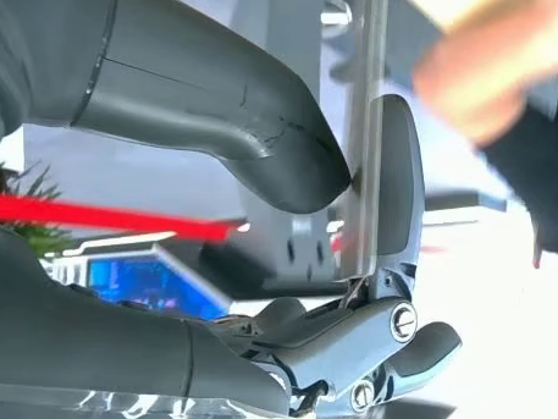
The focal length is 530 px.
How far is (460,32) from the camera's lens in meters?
0.521

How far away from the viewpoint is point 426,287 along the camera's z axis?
5.558 metres

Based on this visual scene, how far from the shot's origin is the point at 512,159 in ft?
2.125

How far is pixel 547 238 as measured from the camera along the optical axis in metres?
0.734

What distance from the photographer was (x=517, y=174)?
663mm

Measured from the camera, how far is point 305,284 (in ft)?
4.067

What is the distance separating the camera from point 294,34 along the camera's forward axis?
1.397 m

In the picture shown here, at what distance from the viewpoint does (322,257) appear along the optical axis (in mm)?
1314
